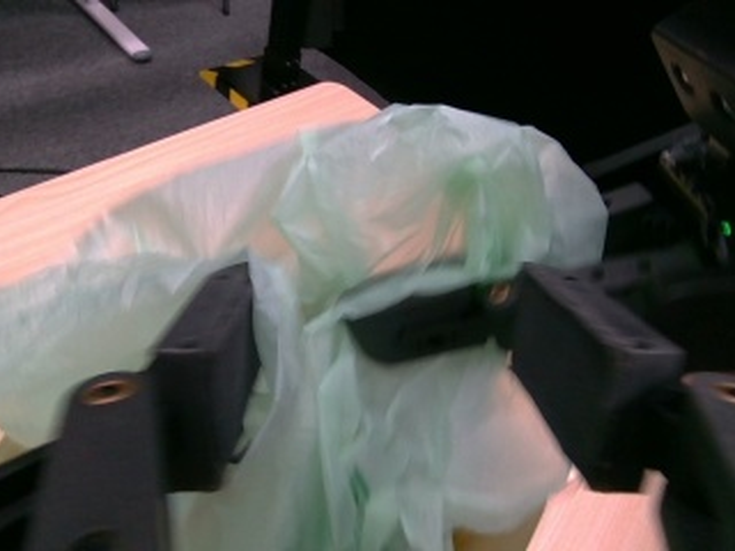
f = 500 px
Question: Camera-to-surface at (713, 113) range?
A. 13 cm
B. 8 cm
Answer: A.

Question: how far apart the surface at (605, 357) and the surface at (713, 113)
A. 18 cm
B. 60 cm
C. 10 cm
D. 32 cm
Answer: C.

Question: Is the camera more than 6 cm away from the surface at (690, 200)?
A. Yes
B. No
Answer: A.

Question: Estimate the true distance between the surface at (681, 460) and the surface at (308, 228).
A. 10 cm
B. 5 cm
Answer: A.

Question: How far off is the surface at (605, 357) from whoever took this picture?
A. 12 cm
B. 7 cm
Answer: B.

